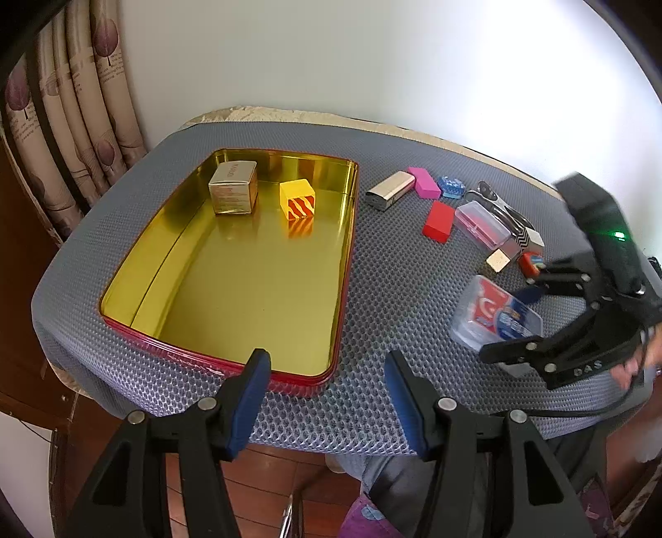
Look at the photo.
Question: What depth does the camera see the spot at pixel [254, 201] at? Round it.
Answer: 11 inches

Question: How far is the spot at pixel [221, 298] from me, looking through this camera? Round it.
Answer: 8 inches

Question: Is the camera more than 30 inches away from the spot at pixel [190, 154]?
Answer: No

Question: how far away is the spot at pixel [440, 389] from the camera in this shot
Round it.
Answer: 7 inches

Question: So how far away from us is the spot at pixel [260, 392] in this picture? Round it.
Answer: 4 inches

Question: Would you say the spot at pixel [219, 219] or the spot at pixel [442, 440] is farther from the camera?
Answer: The spot at pixel [219, 219]

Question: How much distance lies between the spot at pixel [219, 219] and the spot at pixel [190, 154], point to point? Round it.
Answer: 9 inches

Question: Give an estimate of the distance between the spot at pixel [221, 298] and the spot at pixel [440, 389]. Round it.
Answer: 8 inches

